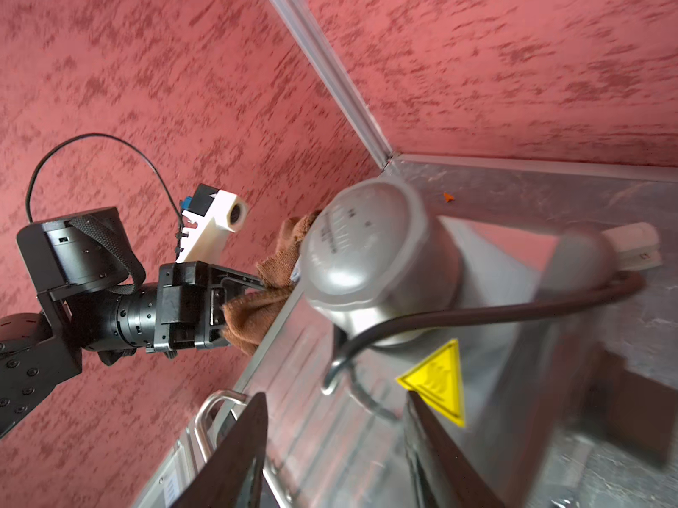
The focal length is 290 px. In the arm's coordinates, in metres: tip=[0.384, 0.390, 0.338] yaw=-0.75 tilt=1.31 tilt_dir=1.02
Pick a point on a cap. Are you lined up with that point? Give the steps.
Cap: pixel (369, 264)
Going straight down, the gripper lands at: (397, 442)
Offset right in the image ≈ 0.020 m, ignoring height (the point only appears left of the landing spot because of the viewpoint)
Offset up in the image ≈ 0.049 m
Image right, in the arm's axes = (cos(yaw), sin(yaw)) = (cos(-0.75), sin(-0.75)) = (0.732, -0.682)
Image up, in the arm's axes = (-sin(yaw), cos(yaw)) = (0.682, 0.732)
Move = offset right · image right + offset up · image up = 0.020 · (0.732, -0.682) + 0.049 · (0.682, 0.732) = (0.048, 0.022) m
Goal = tip + move = (0.384, 0.390) + (0.048, 0.022) = (0.432, 0.412) m
Length of the move = √(0.048² + 0.022²) = 0.053 m
Lined up (within 0.02 m)? 0.053 ≥ 0.02, so no
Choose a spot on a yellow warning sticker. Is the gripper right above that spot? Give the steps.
Yellow warning sticker: pixel (440, 382)
Going straight down, the gripper lands at: (397, 442)
Offset right in the image ≈ 0.024 m
Offset up in the image ≈ 0.017 m
Image right, in the arm's axes = (cos(yaw), sin(yaw)) = (cos(-0.75), sin(-0.75)) = (0.732, -0.682)
Image up, in the arm's axes = (-sin(yaw), cos(yaw)) = (0.682, 0.732)
Move = offset right · image right + offset up · image up = 0.024 · (0.732, -0.682) + 0.017 · (0.682, 0.732) = (0.029, -0.004) m
Goal = tip + move = (0.384, 0.390) + (0.029, -0.004) = (0.413, 0.386) m
Length of the move = √(0.029² + (-0.004)²) = 0.029 m
Lined up (within 0.02 m)? 0.029 ≥ 0.02, so no
